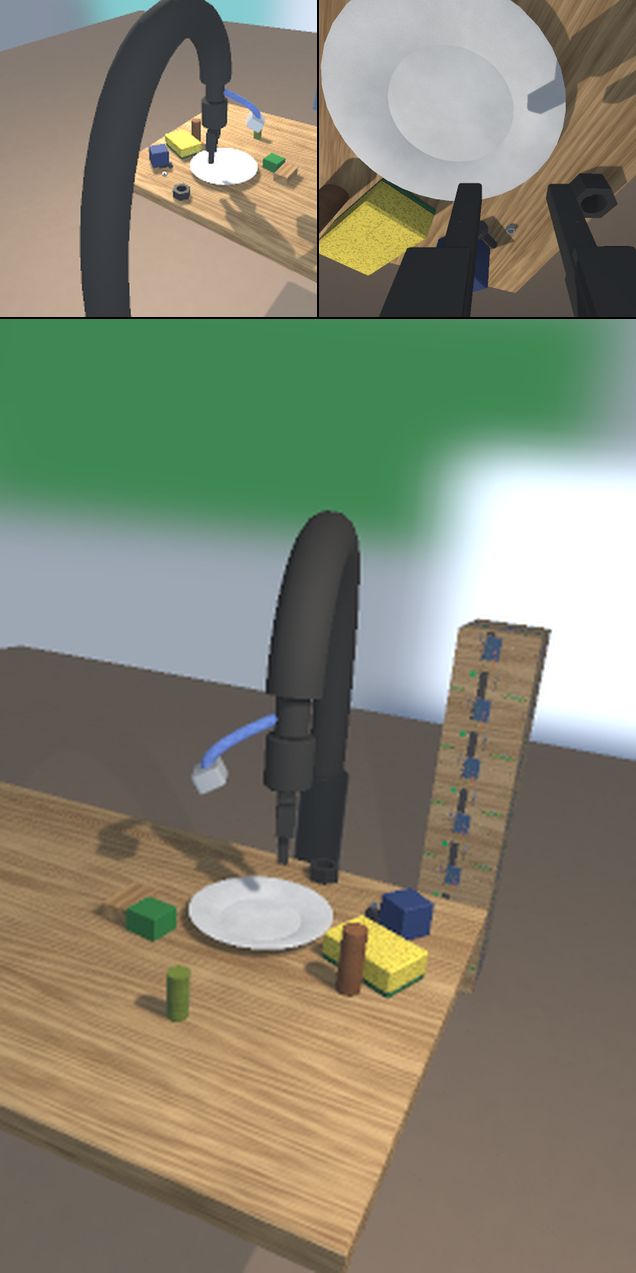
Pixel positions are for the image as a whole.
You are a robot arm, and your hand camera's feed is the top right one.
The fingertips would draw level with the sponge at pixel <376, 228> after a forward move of 0.037 meters.
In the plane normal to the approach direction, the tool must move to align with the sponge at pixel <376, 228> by 0.120 meters left and 0.078 meters down.
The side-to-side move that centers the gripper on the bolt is 0.026 meters left.
